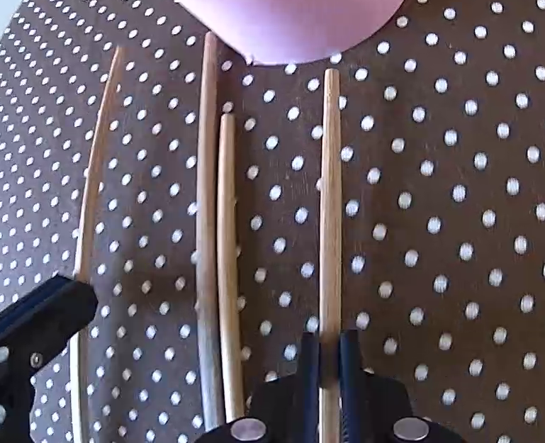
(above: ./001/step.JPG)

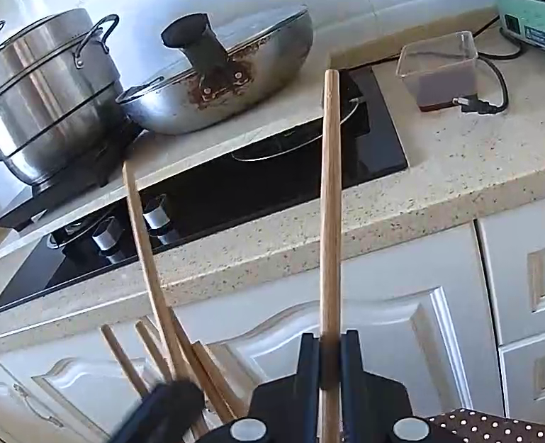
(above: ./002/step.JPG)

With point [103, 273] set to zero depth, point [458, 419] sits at -288 millimetres.
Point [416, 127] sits 506 millimetres from the camera.
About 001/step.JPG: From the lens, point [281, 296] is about 137 millimetres away.
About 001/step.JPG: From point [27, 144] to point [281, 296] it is 158 millimetres.
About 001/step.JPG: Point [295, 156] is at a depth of 140 millimetres.
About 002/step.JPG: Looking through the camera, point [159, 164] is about 561 millimetres away.
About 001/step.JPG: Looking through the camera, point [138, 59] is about 175 millimetres away.
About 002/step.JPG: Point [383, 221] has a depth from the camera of 391 millimetres.
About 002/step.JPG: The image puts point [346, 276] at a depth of 442 millimetres.
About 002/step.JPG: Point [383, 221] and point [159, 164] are 312 millimetres apart.
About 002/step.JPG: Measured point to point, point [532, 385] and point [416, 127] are 414 millimetres apart.
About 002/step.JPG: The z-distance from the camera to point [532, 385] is 529 millimetres.
